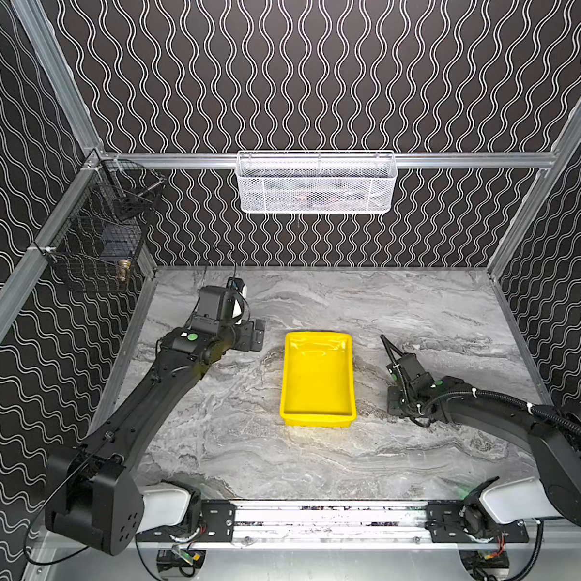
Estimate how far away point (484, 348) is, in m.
1.037
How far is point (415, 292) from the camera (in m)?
1.171
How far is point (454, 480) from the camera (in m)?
0.816
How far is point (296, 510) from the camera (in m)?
0.786
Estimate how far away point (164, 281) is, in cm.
120.7
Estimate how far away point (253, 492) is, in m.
0.802
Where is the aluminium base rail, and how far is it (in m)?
(382, 522), 0.774 m
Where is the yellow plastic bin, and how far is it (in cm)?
(318, 389), 93.0 cm
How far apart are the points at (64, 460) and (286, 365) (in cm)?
56.1
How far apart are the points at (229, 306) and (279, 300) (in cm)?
50.4
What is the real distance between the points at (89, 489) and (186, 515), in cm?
25.1
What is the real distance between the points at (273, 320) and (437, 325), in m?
0.493
